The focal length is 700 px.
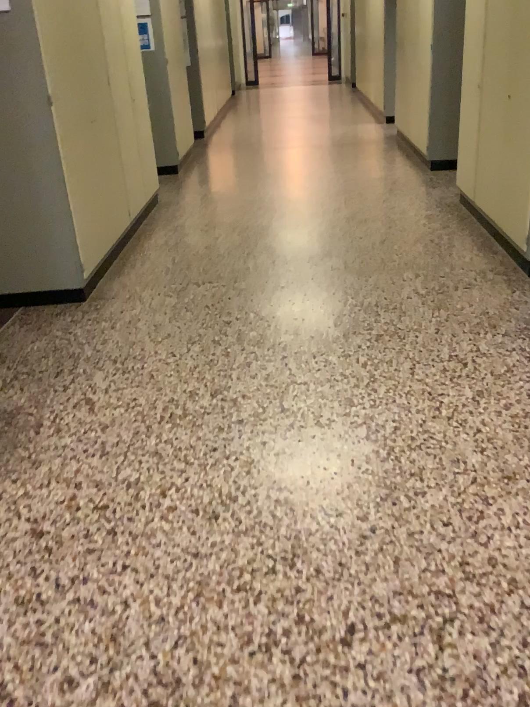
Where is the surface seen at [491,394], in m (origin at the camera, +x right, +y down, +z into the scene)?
(0.95, 0.17, 2.89)

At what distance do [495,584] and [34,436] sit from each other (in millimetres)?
1851

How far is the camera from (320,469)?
2.52 meters

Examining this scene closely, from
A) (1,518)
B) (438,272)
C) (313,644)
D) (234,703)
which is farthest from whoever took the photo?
(438,272)

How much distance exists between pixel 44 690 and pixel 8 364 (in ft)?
6.72

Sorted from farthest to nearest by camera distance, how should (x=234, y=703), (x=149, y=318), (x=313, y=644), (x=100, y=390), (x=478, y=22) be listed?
1. (x=478, y=22)
2. (x=149, y=318)
3. (x=100, y=390)
4. (x=313, y=644)
5. (x=234, y=703)

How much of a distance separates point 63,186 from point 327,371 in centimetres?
186

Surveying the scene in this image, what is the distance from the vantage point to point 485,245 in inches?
182

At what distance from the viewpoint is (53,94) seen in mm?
3869

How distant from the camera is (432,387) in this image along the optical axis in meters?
2.98

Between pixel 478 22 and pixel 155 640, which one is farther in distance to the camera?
pixel 478 22

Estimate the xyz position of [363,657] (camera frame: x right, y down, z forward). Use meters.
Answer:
(0.25, 0.77, 1.76)

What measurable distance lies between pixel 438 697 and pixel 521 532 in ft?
2.17

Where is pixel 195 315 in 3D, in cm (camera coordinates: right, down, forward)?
(-39, -22, 391)

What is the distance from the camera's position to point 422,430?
2694 millimetres

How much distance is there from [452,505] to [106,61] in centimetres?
396

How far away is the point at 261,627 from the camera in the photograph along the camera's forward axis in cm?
187

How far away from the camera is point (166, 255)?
487 centimetres

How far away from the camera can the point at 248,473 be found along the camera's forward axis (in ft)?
8.30

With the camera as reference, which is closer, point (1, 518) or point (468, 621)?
point (468, 621)

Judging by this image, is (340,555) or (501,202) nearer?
(340,555)

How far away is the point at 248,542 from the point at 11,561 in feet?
2.42

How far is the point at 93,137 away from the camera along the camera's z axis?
4.46 m
